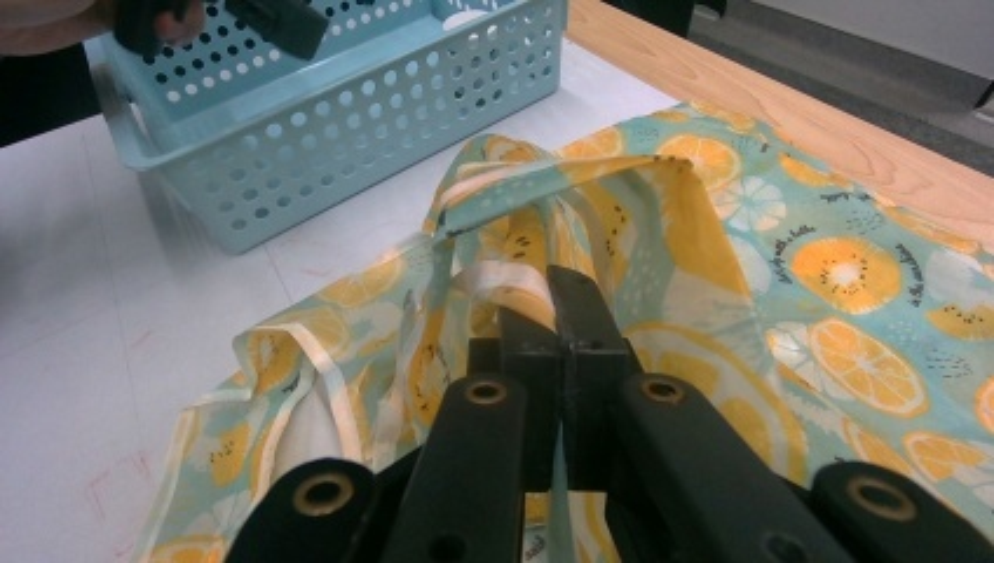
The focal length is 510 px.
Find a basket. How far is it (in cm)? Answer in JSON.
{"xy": [263, 132], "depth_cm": 27.6}
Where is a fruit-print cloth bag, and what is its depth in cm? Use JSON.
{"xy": [795, 296], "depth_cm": 25.3}
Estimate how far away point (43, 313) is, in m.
0.311
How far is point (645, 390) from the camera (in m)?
0.071
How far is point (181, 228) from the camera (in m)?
0.347
